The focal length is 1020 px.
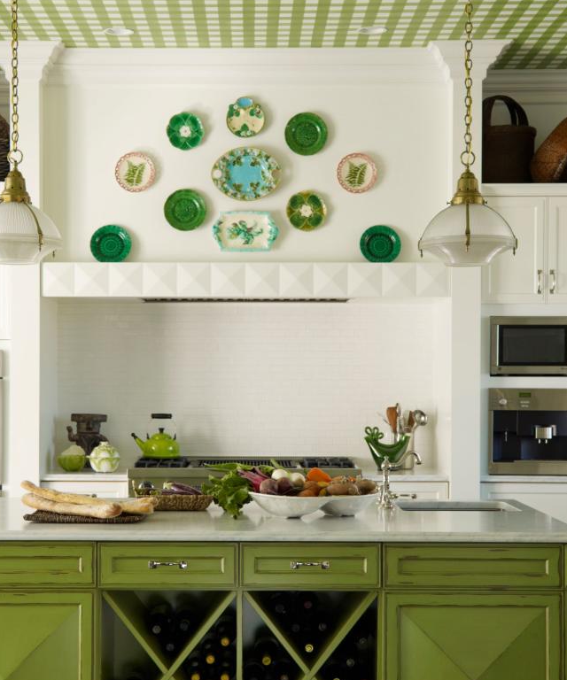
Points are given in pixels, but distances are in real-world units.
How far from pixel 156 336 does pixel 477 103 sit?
2.32 m

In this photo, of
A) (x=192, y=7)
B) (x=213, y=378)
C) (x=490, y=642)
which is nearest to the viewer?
(x=490, y=642)

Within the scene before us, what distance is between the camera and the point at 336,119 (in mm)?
5725

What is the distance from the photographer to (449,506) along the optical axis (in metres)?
4.16

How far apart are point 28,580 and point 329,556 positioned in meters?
1.02

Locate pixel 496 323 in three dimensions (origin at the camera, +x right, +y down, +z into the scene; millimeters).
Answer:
(1165, -90, 5616)

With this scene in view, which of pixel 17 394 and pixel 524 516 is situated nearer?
pixel 524 516

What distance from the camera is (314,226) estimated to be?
5.73 meters

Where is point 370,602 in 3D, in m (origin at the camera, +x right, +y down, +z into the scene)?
(0.30, 0.91, 3.53)

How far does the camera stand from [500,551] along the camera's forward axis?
11.4ft

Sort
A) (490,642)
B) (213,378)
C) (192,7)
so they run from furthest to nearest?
(213,378) → (192,7) → (490,642)

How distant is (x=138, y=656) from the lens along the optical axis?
3770 millimetres

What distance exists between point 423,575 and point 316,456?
107 inches

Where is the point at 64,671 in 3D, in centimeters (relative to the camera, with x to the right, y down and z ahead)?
(-74, 112, 343)

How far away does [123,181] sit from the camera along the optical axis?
5692mm

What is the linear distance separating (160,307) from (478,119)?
7.09 feet

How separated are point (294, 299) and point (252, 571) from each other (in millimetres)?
2597

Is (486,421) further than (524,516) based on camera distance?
Yes

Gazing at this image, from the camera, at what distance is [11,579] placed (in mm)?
3444

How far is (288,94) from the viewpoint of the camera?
572 centimetres

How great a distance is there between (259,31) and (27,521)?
298 cm

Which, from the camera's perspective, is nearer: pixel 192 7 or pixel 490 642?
pixel 490 642

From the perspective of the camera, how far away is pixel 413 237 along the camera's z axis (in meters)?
5.76
